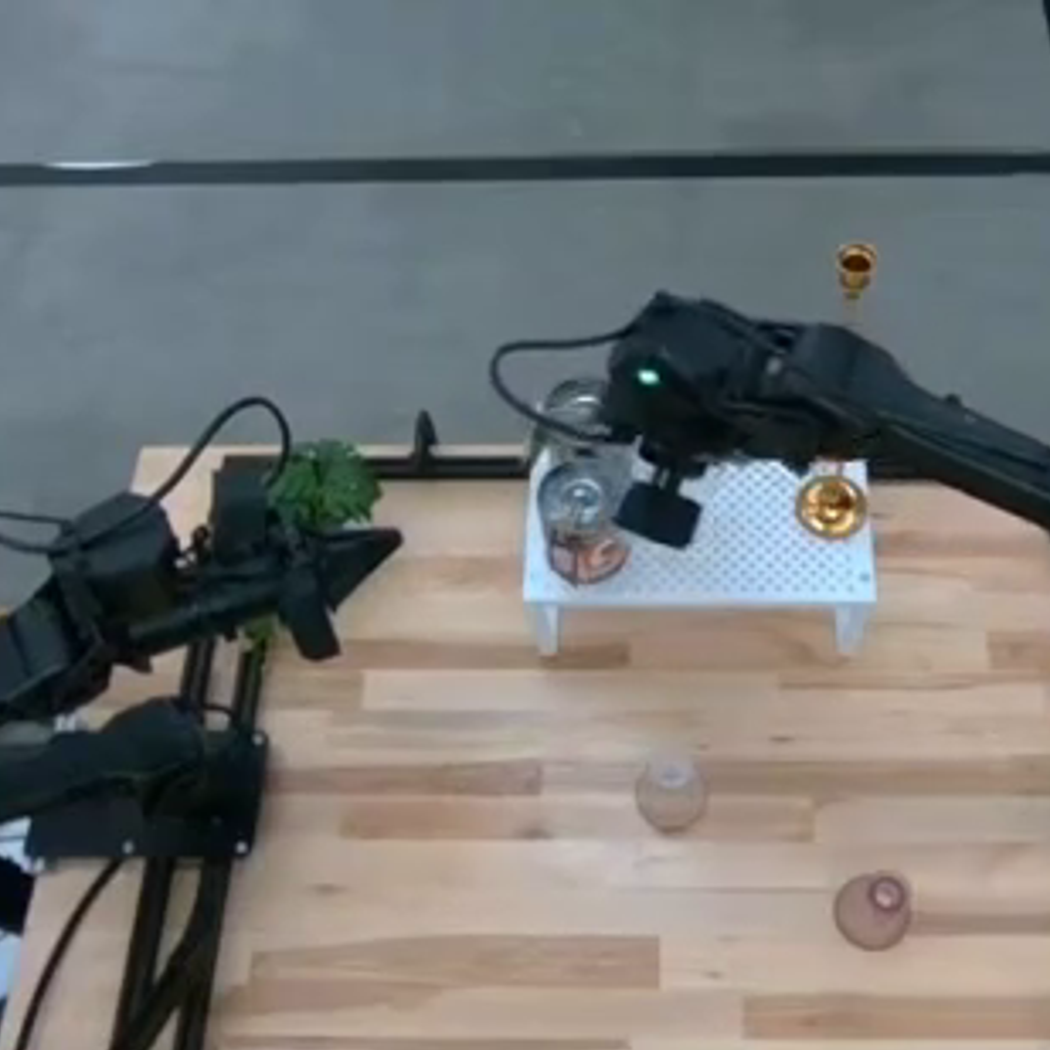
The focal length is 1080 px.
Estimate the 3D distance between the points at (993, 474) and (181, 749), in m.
0.688
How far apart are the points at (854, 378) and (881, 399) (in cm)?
2.1
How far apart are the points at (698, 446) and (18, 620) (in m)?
0.491
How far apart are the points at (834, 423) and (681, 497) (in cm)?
18.2
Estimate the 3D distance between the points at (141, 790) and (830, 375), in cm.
66.8
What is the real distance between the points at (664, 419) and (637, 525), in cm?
8.4
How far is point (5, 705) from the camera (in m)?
0.735
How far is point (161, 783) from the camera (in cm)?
91.6
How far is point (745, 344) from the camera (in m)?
0.711
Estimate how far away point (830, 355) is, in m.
0.675
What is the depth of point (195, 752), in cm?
91.7
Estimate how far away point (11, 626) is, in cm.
74.6
